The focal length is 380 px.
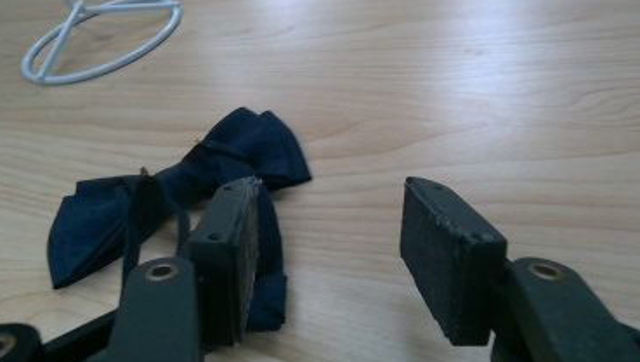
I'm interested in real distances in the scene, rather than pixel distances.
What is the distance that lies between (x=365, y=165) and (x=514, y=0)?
0.163 m

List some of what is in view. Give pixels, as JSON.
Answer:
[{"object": "dark bow tie", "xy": [186, 189]}]

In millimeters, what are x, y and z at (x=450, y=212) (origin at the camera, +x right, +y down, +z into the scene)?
(27, 7, 81)

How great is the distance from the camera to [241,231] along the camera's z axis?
0.078 metres

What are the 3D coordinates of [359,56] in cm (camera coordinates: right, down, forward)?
(2.4, -7.5, 23.0)

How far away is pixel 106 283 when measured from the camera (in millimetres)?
149

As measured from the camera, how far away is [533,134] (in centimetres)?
16.8

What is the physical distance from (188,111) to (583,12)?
0.234m

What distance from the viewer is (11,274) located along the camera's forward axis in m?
0.160

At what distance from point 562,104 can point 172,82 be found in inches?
8.71

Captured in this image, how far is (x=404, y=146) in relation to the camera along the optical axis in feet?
0.573

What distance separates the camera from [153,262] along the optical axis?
69 millimetres

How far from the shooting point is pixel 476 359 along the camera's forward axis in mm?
113

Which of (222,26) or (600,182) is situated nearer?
(600,182)

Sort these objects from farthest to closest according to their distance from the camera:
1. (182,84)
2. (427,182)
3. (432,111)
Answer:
(182,84) → (432,111) → (427,182)

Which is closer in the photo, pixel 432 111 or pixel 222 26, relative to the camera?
pixel 432 111

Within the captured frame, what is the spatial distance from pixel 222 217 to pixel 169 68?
8.57 inches

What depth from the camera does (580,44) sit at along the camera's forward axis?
204 millimetres
